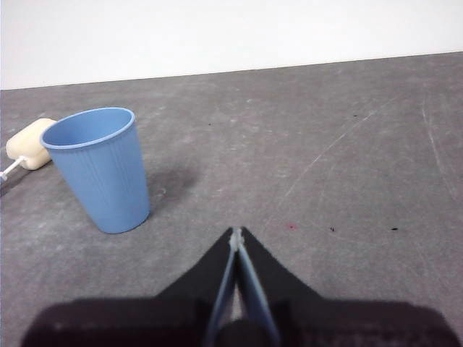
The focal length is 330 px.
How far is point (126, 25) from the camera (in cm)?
71.5
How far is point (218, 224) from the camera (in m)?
0.319
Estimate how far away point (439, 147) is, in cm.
37.8
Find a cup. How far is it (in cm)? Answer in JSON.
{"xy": [98, 168], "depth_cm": 25.1}
